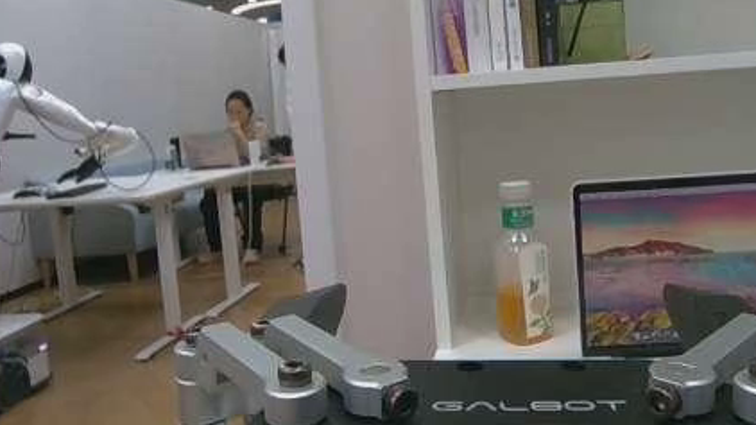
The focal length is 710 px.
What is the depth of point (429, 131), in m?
0.874
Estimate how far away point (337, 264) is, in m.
1.148
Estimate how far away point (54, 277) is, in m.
4.386
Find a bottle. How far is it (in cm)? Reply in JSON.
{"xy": [522, 257], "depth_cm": 87.6}
